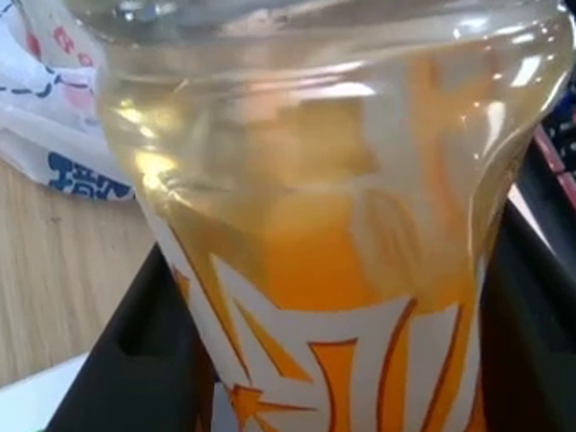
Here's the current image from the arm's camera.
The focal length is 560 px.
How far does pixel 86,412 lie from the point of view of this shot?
0.070 metres

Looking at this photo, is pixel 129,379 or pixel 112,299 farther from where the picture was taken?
pixel 112,299

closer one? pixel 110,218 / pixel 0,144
pixel 0,144

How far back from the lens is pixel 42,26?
0.306 metres

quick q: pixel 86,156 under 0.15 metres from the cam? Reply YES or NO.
NO

